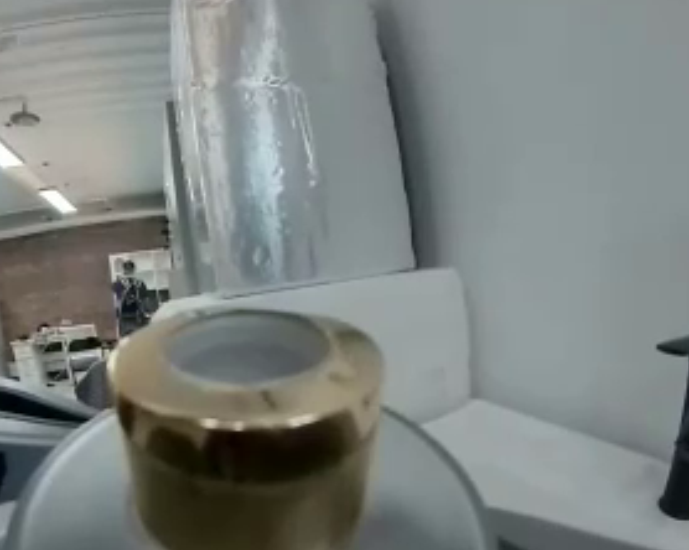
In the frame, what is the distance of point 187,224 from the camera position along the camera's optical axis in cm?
91.8

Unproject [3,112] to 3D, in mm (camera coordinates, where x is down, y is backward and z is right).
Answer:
(-1340, -2001, -2480)

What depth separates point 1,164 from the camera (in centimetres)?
216.7

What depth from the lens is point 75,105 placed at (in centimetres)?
236.6

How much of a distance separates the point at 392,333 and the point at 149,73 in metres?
2.748

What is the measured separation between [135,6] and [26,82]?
105.1 centimetres

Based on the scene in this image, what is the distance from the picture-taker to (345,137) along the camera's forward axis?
61.7 centimetres

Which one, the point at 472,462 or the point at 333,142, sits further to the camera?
the point at 333,142

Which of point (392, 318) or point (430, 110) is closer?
point (392, 318)

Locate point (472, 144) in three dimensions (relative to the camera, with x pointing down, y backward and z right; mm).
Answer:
(-211, -608, 211)

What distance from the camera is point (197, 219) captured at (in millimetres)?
672

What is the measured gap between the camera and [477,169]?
60.6 cm

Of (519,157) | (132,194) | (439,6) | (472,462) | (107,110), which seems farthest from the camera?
(132,194)

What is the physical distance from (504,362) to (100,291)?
4.954m

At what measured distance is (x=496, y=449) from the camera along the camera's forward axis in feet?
1.516

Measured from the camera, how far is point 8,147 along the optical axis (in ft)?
6.583

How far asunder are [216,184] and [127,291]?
14.773 feet

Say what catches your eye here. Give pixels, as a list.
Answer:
- bottle [246,429]
